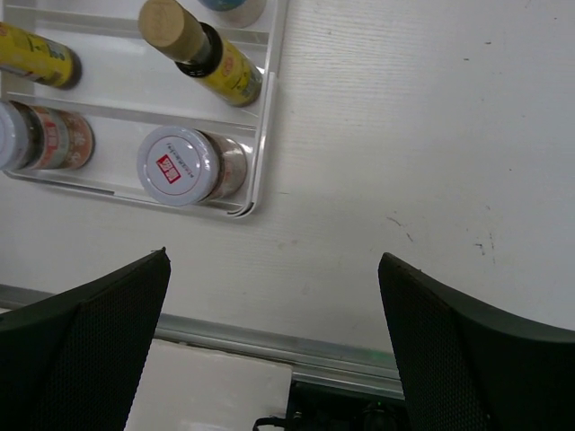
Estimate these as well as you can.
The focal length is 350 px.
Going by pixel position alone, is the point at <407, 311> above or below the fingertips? below
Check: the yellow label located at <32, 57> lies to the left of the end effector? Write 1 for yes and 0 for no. 1
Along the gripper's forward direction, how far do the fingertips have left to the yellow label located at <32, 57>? 0.224 m
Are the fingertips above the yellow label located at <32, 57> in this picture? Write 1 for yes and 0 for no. 0
